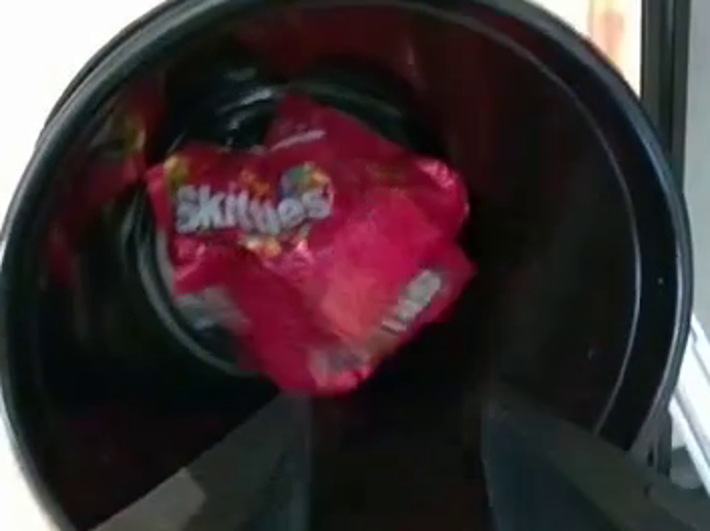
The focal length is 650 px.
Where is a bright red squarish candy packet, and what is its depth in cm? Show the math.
Position in the image: (308, 220)
Edge pixels: (226, 150), (417, 327)
Size in pixels = √((417 − 226)² + (327 − 150)²) = 260 px
Real size ≈ 8.3 cm
Depth = focal length × real size ÷ size in pixels = 650 × 8.3 ÷ 260 = 20.8 cm
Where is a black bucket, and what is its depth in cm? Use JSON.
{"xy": [264, 17], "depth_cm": 11.1}
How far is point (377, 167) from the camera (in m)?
0.202
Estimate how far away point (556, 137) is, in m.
0.151
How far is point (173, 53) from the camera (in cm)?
10.9
